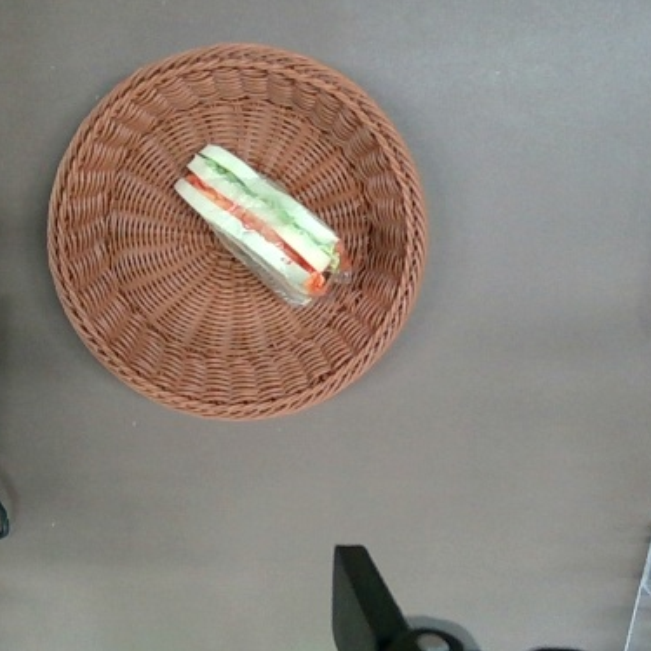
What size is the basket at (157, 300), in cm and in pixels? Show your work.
Real size: about 28.7 cm
Edge pixels: (49, 231), (425, 231)
Apparent size = 425 - 49 = 376 px
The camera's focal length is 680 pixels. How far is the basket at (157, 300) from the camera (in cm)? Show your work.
Distance from the camera = focal length * real size / apparent size = 680 * 28.7 / 376 = 51.9 cm
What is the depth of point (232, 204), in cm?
49.2
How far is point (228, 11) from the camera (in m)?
0.527
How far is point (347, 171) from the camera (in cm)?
54.3
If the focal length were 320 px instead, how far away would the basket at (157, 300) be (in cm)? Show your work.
Distance from the camera = focal length * real size / apparent size = 320 * 28.7 / 376 = 24.4 cm
